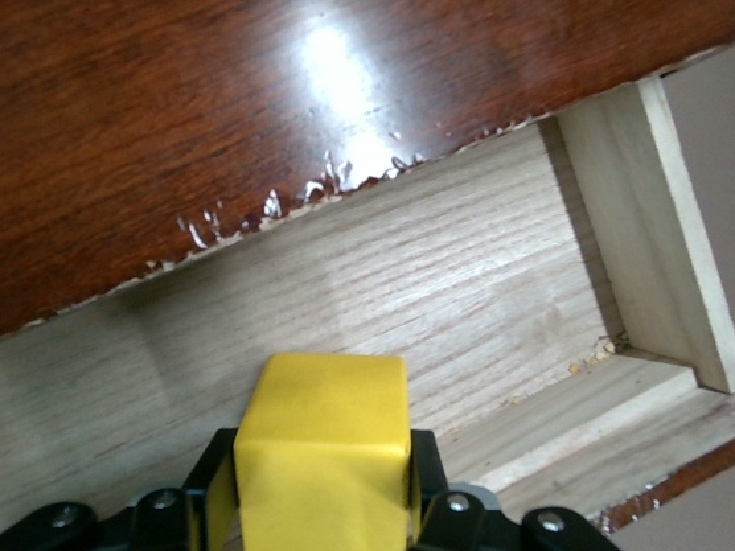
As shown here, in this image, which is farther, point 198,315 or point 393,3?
point 198,315

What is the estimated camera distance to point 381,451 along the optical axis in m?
0.14

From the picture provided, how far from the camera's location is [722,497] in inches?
14.95

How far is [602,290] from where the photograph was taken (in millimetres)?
240

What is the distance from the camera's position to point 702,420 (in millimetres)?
189

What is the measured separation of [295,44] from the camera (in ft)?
0.40

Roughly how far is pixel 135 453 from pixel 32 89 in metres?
0.14

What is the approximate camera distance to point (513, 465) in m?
0.19

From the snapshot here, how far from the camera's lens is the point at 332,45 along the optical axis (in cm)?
12.4

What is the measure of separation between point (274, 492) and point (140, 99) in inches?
4.28

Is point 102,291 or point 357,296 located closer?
point 102,291

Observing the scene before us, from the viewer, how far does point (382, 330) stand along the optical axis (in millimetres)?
220

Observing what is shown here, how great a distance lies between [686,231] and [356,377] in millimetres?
133

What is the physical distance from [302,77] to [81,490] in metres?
0.18

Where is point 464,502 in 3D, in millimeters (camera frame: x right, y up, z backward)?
(22, -51, -115)

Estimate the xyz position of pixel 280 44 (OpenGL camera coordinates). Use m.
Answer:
(-0.021, 0.055, -0.121)

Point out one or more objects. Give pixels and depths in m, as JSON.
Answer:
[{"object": "yellow block", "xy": [327, 464], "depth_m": 0.142}, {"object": "tray floor", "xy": [464, 297], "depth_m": 0.227}]
